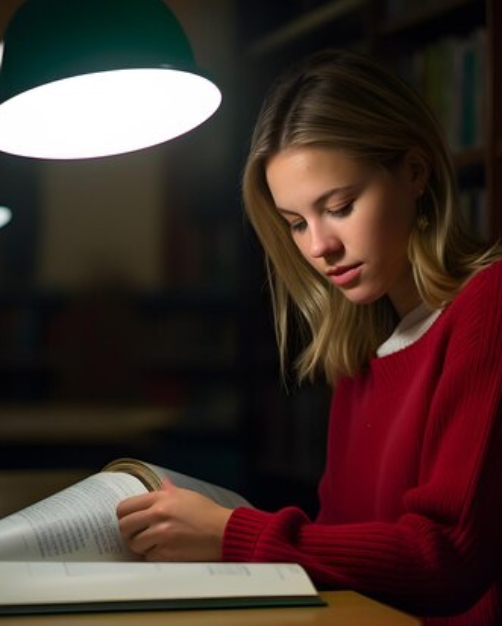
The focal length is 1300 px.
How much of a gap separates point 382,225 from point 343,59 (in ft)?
0.71

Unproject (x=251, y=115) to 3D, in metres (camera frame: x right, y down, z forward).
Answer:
(0.00, -0.53, 3.46)

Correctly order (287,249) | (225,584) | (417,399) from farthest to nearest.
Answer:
(287,249) → (417,399) → (225,584)

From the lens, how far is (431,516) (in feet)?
3.94

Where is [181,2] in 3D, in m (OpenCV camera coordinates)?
(-0.27, -1.19, 4.96)

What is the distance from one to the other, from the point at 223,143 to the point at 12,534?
388cm

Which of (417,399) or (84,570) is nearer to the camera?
(84,570)

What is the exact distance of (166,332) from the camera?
4882mm

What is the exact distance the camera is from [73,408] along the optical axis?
4784mm

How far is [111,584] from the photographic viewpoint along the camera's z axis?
1.06 m

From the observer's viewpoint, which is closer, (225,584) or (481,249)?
(225,584)

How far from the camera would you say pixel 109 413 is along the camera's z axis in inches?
188

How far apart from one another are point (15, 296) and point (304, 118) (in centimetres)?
346

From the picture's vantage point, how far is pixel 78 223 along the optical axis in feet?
16.0

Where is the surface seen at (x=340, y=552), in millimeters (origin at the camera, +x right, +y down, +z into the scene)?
(81, 216, 1177)

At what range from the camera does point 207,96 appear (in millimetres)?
1422

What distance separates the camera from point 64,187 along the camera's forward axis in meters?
4.86

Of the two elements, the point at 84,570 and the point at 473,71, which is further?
the point at 473,71

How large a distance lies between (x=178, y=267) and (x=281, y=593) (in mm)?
3781

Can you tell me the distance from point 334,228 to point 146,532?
18.9 inches

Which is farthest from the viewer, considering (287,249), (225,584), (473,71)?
(473,71)

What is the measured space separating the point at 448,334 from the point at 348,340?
0.29 metres

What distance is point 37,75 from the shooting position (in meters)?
1.23
